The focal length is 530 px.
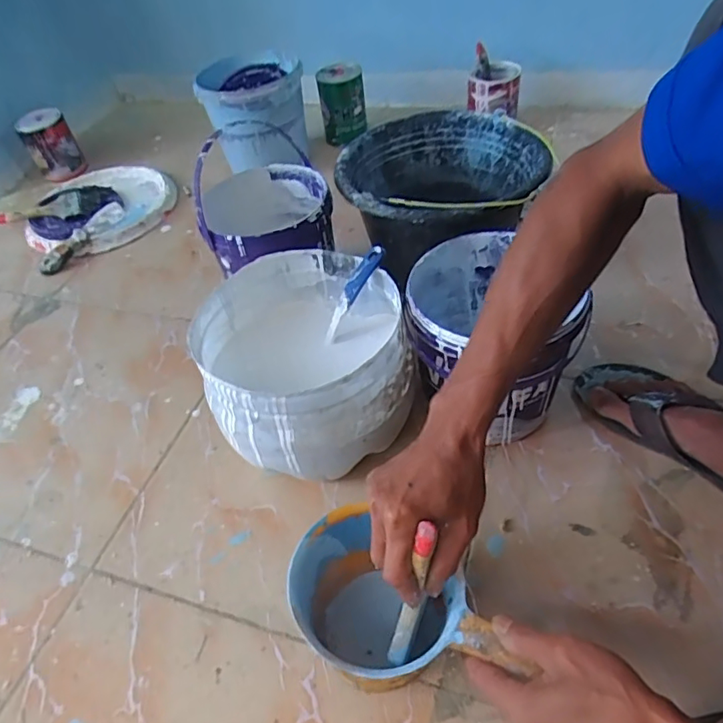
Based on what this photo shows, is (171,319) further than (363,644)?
Yes

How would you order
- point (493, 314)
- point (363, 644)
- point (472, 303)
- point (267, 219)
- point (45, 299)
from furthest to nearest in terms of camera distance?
1. point (45, 299)
2. point (267, 219)
3. point (472, 303)
4. point (363, 644)
5. point (493, 314)

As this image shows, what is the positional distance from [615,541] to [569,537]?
4.6 centimetres

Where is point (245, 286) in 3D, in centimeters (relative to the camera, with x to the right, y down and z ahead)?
(-14.0, -9.0, 63.7)

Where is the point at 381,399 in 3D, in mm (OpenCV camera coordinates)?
(20, 39, 547)

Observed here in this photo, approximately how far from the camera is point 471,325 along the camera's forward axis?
706mm

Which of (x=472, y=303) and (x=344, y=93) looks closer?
(x=472, y=303)

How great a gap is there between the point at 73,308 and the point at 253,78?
1.757ft

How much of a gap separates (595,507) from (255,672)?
0.393m

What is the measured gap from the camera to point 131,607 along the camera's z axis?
1.802 feet

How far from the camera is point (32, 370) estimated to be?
80.9cm

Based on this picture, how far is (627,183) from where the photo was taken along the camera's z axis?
0.385m

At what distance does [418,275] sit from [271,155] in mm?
659

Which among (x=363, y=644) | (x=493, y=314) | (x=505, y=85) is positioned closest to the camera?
(x=493, y=314)

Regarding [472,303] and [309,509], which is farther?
[472,303]

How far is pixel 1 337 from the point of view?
34.15 inches

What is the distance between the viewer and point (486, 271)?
65.4cm

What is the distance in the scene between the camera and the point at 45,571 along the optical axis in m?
0.593

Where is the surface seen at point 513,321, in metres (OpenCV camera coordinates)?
(0.114, -0.030, 0.397)

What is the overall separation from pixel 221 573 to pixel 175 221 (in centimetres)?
73.8

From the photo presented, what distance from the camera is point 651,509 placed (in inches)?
22.33

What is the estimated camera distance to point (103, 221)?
1025 millimetres

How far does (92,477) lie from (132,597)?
0.587ft
